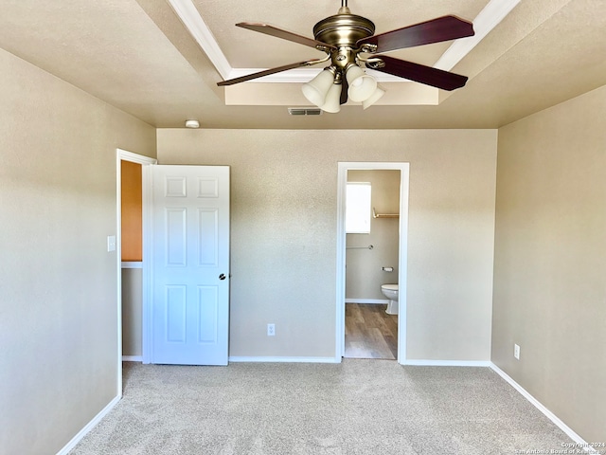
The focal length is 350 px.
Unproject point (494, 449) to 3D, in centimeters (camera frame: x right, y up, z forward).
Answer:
(122, -141, 221)

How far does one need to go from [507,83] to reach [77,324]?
10.2 feet

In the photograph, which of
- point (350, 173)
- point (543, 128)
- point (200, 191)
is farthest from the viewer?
point (350, 173)

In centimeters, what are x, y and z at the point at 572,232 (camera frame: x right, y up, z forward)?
(183, -4, 237)

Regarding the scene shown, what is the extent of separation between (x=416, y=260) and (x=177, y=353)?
8.20ft

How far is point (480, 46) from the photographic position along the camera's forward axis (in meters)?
1.92

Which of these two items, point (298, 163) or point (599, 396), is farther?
point (298, 163)

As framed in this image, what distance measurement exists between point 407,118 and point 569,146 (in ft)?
3.81

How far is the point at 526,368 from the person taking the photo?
2.84 m

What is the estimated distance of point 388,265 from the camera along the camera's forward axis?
561cm

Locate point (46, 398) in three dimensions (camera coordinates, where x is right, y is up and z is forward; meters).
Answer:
(-1.49, -0.99, 2.02)

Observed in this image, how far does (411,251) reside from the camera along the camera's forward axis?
343 cm

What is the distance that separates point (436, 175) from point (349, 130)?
0.95 metres

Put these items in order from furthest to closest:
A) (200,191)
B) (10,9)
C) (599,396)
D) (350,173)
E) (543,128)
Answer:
(350,173)
(200,191)
(543,128)
(599,396)
(10,9)

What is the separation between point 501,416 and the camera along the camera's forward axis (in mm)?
2572

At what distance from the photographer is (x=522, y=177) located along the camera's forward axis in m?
2.93

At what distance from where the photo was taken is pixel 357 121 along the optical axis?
306cm

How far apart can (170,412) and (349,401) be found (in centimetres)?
137

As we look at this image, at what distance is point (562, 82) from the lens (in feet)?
6.81

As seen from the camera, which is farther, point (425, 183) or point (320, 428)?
point (425, 183)

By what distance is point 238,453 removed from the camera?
2.17 m

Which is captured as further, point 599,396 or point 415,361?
point 415,361

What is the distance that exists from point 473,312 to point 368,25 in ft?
9.96
